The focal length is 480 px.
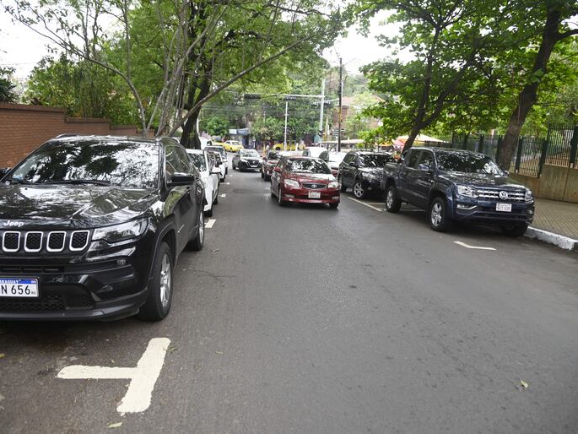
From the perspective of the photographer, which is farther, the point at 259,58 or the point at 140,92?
the point at 140,92

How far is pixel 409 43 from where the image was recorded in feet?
57.1

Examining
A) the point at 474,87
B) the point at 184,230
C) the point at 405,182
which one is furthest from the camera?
the point at 474,87

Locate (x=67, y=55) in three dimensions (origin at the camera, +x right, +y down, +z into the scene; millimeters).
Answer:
(-7151, -5206, 15434)

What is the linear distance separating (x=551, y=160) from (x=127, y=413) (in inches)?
681

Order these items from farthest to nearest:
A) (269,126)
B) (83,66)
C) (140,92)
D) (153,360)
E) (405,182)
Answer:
(269,126), (140,92), (83,66), (405,182), (153,360)

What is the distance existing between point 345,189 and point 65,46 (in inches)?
442

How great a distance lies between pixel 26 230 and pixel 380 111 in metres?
17.8

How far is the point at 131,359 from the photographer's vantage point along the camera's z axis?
3.74 m

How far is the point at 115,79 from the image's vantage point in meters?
18.0

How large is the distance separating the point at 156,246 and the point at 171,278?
2.46ft

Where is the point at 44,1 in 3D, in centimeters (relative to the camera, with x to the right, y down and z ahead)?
(-594, -523, 1161)

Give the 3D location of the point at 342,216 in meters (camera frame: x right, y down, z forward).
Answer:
(1.35, -0.01, 12.26)

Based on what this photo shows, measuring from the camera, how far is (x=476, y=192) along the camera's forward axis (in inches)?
379

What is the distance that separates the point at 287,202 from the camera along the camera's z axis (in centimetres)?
1396

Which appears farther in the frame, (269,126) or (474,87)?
(269,126)

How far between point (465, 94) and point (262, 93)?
17090 mm

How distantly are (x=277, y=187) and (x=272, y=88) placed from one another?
15.4 m

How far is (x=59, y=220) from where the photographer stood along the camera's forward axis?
3.65m

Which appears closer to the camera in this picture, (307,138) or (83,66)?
(83,66)

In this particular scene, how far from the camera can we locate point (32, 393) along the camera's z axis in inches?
126

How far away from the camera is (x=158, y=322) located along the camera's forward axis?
14.8 feet

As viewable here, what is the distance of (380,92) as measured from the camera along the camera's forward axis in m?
18.2
